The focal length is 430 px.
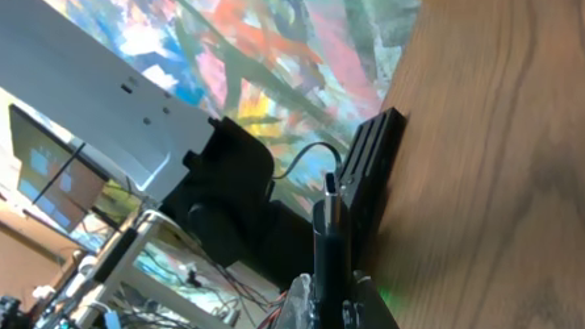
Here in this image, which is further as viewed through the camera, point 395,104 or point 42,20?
point 395,104

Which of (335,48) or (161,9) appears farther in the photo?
(161,9)

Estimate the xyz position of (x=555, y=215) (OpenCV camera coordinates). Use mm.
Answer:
(155, 30, 242)

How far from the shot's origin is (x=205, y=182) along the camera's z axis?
1.039 feet

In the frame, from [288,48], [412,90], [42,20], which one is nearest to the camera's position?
[42,20]

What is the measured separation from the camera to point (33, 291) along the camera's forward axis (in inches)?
140.34

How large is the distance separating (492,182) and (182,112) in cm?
23.1

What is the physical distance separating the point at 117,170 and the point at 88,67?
0.074 meters

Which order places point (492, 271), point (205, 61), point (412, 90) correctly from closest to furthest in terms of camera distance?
point (492, 271) → point (412, 90) → point (205, 61)

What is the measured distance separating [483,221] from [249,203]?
170 millimetres

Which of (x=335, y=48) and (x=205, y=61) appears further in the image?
(x=205, y=61)

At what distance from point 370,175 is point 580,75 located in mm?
197

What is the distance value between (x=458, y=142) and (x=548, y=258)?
155 mm

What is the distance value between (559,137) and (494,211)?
6.6cm

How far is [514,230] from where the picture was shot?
0.259 meters

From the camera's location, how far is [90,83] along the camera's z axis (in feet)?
0.935

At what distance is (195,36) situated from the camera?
107.6 cm

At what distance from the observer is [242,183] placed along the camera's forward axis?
0.331m

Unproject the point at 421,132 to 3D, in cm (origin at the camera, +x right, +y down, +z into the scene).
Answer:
(13.3, -3.3, 43.0)

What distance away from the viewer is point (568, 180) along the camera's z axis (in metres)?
0.248

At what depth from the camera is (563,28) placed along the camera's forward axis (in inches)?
13.57

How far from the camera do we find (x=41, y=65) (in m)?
0.274

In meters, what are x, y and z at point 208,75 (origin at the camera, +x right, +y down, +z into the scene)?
(-0.227, -0.243, 1.174)
